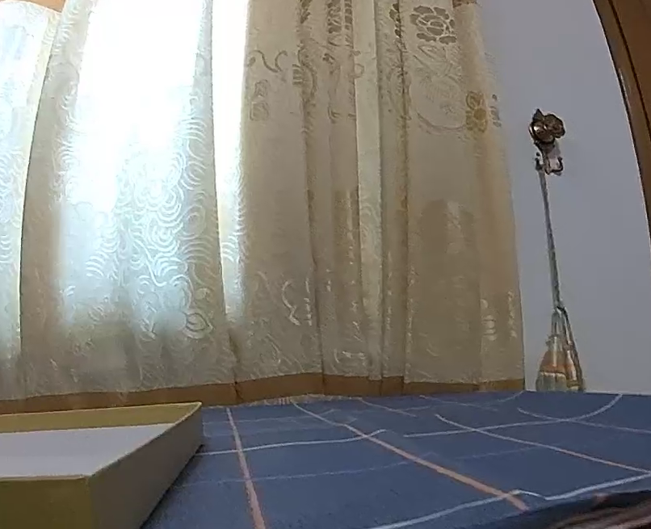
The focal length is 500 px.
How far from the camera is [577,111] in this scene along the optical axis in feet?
2.845

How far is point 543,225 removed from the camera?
795 mm

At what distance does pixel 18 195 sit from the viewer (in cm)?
62.4

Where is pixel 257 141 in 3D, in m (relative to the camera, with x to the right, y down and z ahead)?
(-0.095, -0.174, 0.677)

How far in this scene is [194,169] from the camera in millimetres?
660

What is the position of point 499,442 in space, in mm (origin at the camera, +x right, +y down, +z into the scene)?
(109, 108, 281)

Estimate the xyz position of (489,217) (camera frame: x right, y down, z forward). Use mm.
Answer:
(245, -79, 734)

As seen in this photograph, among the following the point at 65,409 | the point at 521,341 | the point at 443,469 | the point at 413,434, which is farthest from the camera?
the point at 521,341

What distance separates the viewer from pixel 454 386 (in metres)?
0.698

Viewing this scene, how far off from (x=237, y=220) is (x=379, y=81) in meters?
0.295

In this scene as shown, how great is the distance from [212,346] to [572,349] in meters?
0.559

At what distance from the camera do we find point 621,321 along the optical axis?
791mm

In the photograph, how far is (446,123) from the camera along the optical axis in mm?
722

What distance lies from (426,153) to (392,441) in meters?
0.495

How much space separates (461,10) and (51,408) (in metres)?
0.897

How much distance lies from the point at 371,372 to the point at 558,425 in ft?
1.187

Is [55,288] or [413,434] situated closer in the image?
[413,434]

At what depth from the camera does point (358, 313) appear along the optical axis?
2.234ft

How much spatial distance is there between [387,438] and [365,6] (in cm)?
68.4

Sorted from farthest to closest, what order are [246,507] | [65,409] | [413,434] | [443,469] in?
[65,409]
[413,434]
[443,469]
[246,507]

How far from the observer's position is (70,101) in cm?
65.2

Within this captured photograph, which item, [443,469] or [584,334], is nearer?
[443,469]

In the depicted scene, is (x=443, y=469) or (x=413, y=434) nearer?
(x=443, y=469)
